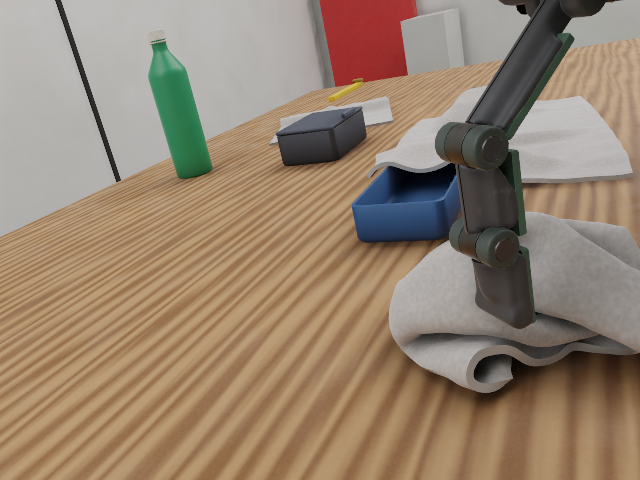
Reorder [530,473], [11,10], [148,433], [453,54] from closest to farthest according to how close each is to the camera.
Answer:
[530,473]
[148,433]
[11,10]
[453,54]

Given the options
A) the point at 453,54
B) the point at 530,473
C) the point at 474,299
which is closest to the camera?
the point at 530,473

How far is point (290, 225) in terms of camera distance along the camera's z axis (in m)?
0.58

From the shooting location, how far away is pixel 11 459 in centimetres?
30.7

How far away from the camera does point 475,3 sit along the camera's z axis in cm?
273.2

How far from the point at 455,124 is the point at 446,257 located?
3.72 inches

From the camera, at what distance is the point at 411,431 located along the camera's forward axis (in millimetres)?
265

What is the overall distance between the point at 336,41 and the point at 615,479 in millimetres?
2973

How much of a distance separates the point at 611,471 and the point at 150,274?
1.352 ft

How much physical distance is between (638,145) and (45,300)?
60.3cm

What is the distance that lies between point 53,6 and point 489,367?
162.8cm

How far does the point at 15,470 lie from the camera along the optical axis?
297mm

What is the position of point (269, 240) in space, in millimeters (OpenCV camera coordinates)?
(-48, 0, 550)

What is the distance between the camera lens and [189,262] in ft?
1.76

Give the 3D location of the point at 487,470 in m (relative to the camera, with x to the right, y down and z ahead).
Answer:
(0.068, 0.094, 0.234)

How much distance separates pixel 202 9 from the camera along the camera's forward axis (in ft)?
7.01

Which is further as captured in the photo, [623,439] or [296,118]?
[296,118]

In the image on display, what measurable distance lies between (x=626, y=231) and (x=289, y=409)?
0.666 feet

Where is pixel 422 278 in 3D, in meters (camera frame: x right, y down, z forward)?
(0.054, 0.020, 0.303)

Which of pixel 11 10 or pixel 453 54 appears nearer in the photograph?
pixel 11 10

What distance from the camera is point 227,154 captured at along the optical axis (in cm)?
102.3

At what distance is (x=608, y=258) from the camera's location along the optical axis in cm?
27.3

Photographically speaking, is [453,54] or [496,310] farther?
[453,54]
